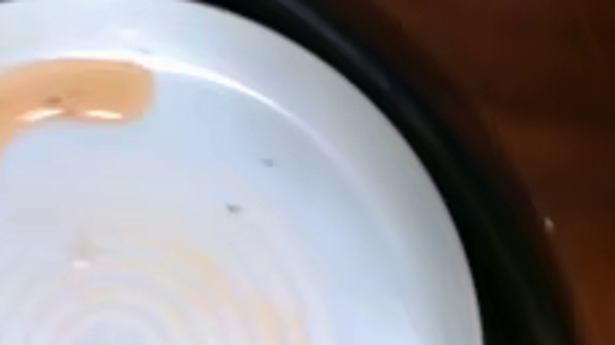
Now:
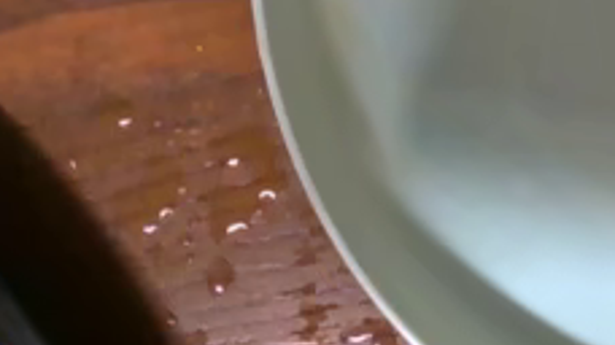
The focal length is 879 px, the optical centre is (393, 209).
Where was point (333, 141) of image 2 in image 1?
out of view
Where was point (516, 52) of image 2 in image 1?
out of view
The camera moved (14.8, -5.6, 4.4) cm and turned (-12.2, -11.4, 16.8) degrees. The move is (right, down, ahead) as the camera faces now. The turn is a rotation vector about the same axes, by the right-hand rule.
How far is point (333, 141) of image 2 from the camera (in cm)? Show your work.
Match in image 1: out of view, so can't triangulate
Depth by eye ≈ 14.9 cm
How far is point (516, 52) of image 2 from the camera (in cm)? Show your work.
Match in image 1: out of view, so can't triangulate
Depth by eye ≈ 16.2 cm
